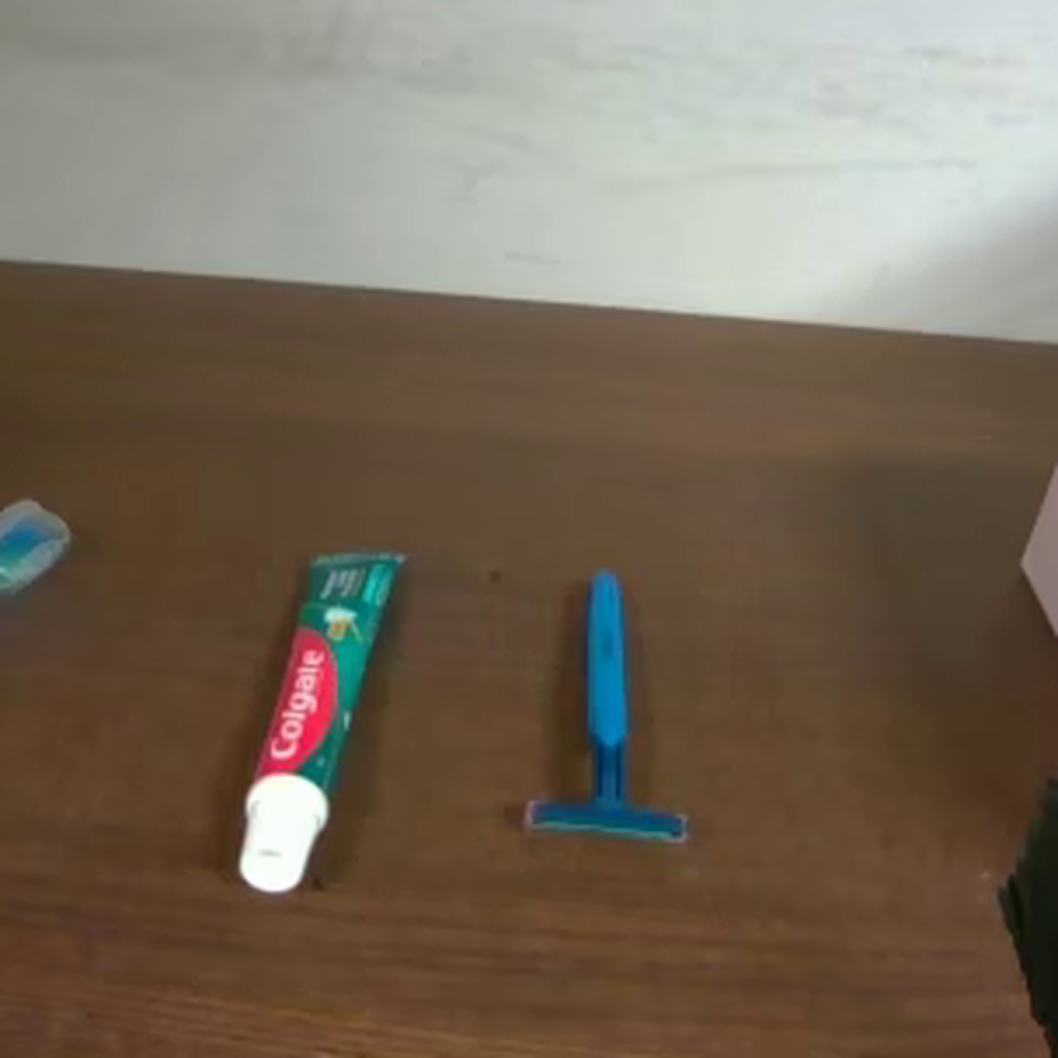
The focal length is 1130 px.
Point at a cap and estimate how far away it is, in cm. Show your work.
Location: (287, 809)
Endpoints: (276, 893), (291, 776)
Size in the image = sqrt((291 - 276)^2 + (893 - 776)^2) = 118 px
Physical size: about 2.8 cm
Depth = focal length * physical size / size in the image = 1130 * 2.8 / 118 = 26.8 cm
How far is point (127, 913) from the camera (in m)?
0.280
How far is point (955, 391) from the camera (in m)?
0.557
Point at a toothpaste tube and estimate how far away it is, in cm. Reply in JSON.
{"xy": [349, 579], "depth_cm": 38.0}
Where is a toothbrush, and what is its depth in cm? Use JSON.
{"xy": [15, 544], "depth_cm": 39.1}
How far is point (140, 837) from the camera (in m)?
0.300
